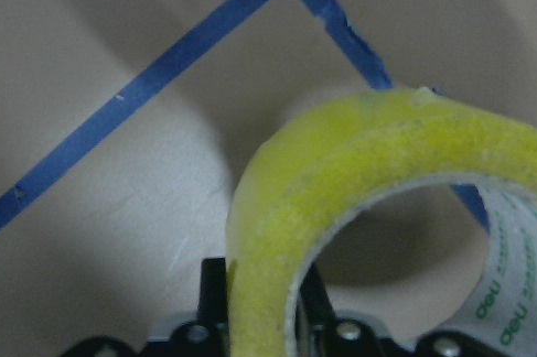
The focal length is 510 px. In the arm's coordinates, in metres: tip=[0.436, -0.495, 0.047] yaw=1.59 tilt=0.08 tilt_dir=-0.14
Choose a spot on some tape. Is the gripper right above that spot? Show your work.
Tape: pixel (363, 149)
Where the gripper would land: (257, 291)
Gap right in the image ≈ 0.023 m
Gap up in the image ≈ 0.055 m
Image right, in the arm's axes = (cos(yaw), sin(yaw)) = (cos(1.59), sin(1.59)) = (-0.019, 1.000)
Image up, in the arm's axes = (-sin(yaw), cos(yaw)) = (-1.000, -0.019)
Move = gap right × image right + gap up × image up = 0.023 × (-0.019, 1.000) + 0.055 × (-1.000, -0.019) = (-0.055, 0.022) m
Goal = tip + move = (0.436, -0.495) + (-0.055, 0.022) = (0.381, -0.473) m
Length of the move = √((-0.055)² + 0.022²) = 0.059 m
Lined up (within 0.02 m)? 0.059 ≥ 0.02, so no
